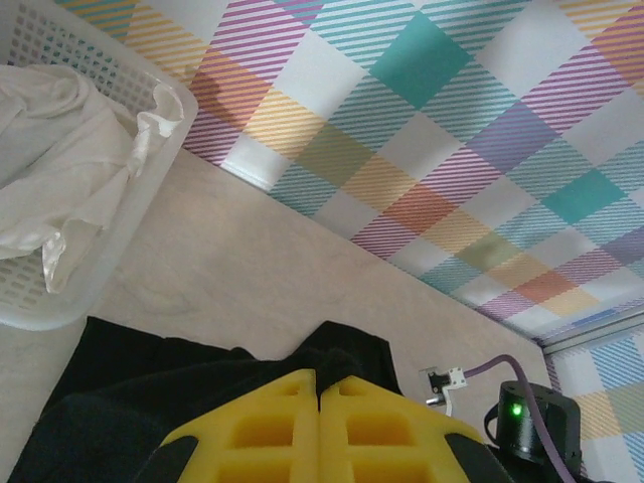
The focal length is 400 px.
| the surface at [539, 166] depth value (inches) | 22.3 |
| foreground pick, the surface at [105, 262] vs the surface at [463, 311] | surface at [105, 262] |
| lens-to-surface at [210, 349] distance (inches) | 17.8 |
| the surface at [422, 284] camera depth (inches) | 30.1 |
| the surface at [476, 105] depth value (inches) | 19.8 |
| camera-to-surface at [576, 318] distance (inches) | 34.0 |
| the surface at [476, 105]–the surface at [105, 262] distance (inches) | 18.2 |
